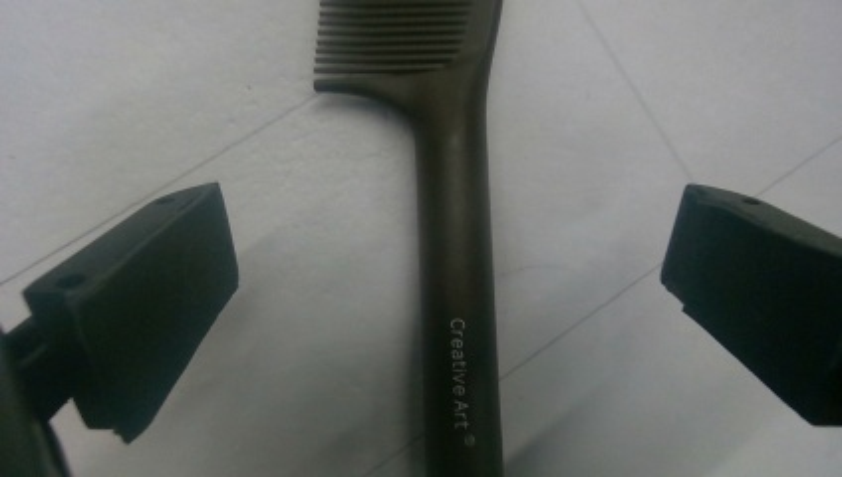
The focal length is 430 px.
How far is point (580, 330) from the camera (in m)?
0.12
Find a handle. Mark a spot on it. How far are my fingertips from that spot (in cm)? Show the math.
Where the fingertips would meet: pixel (440, 220), depth ≈ 10.8 cm
Handle: pixel (453, 213), depth ≈ 10.5 cm
Ahead = object depth - fingertip depth = 10.5 - 10.8 = -0.3 cm
Right of the fingertips ≈ 0.3 cm
Down from the fingertips ≈ -0.1 cm
Distance = sqrt(ahead^2 + right^2 + down^2) = sqrt((-0.3)^2 + 0.3^2 + (-0.1)^2) = 0.4 cm
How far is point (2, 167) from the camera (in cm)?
11.0
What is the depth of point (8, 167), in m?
0.11
